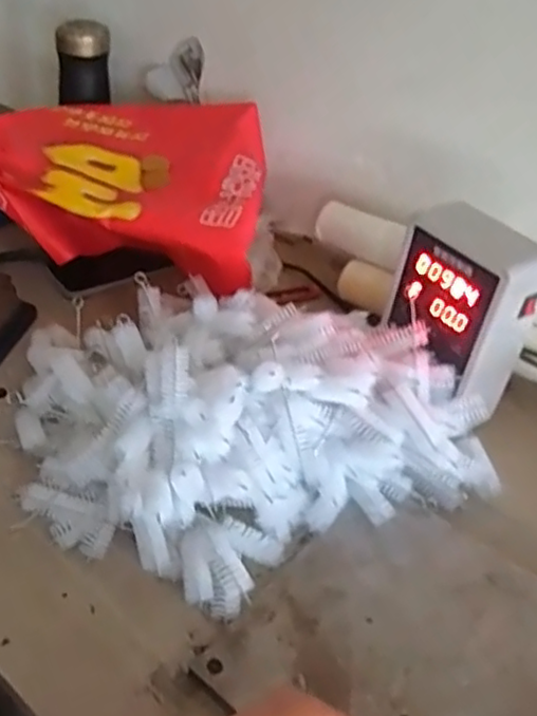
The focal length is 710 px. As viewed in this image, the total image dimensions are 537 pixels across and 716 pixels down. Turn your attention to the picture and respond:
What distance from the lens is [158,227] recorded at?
69.2cm

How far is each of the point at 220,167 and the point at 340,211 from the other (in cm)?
14.5

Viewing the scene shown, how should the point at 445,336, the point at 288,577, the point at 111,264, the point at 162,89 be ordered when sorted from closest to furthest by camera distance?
the point at 288,577
the point at 445,336
the point at 111,264
the point at 162,89

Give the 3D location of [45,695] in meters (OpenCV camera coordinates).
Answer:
(-0.141, 0.212, 0.435)

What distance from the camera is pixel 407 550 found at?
0.549 m

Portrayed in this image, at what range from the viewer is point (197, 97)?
0.936 m

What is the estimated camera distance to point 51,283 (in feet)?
2.551

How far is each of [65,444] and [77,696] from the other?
0.183m

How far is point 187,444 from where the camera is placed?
48.5cm

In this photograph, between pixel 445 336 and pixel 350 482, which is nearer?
pixel 350 482

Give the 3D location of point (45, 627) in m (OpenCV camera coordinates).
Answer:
(-0.151, 0.182, 0.466)

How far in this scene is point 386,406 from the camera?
55.5 centimetres

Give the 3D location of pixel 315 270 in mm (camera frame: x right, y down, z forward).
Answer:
(56, -111, 904)

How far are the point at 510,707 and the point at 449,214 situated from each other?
0.360 m

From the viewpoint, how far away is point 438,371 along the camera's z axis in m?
0.577

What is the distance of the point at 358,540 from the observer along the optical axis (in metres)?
0.547

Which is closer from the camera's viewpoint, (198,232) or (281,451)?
(281,451)

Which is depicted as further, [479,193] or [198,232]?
[479,193]

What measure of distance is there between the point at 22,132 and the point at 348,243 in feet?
1.266

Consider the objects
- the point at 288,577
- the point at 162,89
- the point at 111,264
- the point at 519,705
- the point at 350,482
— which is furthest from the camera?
the point at 162,89

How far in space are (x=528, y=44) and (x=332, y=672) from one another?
0.572m

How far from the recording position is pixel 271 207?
0.910m

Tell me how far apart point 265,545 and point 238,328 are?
167 mm
